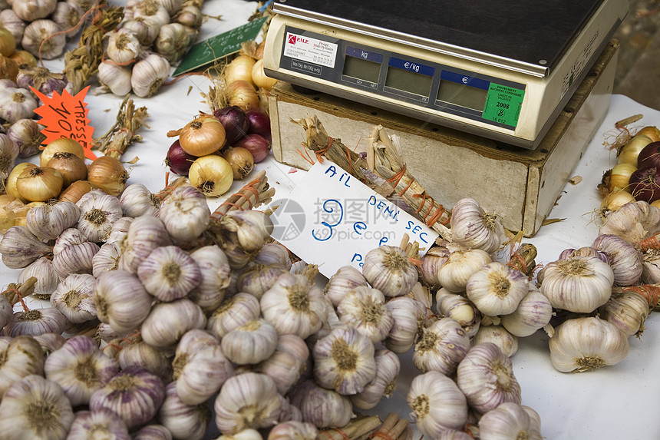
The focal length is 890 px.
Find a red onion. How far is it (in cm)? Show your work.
Location: (232, 122)
Opposite edges: (227, 106), (239, 138)
Apparent size = sqrt((239 - 227)^2 + (138 - 106)^2) = 34 px
True size ≈ 4.8 cm
Depth = focal length * true size / apparent size = 890 * 4.8 / 34 = 125.6 cm
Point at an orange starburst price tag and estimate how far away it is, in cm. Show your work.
Location: (66, 118)
Opposite edges: (32, 87), (95, 158)
Apparent size = sqrt((95 - 32)^2 + (158 - 87)^2) = 95 px
True size ≈ 13.6 cm
Depth = focal length * true size / apparent size = 890 * 13.6 / 95 = 127.4 cm
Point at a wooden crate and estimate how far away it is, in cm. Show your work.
Location: (462, 150)
Opposite edges: (272, 132), (582, 153)
Apparent size = sqrt((582 - 272)^2 + (153 - 132)^2) = 311 px
True size ≈ 39.3 cm
Depth = focal length * true size / apparent size = 890 * 39.3 / 311 = 112.5 cm
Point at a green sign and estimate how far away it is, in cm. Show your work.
Location: (219, 46)
Opposite edges: (173, 74), (267, 18)
Apparent size = sqrt((267 - 173)^2 + (74 - 18)^2) = 109 px
True size ≈ 17.7 cm
Depth = focal length * true size / apparent size = 890 * 17.7 / 109 = 144.5 cm
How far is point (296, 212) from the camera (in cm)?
105.9
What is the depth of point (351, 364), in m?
0.874
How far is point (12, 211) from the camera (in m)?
1.133
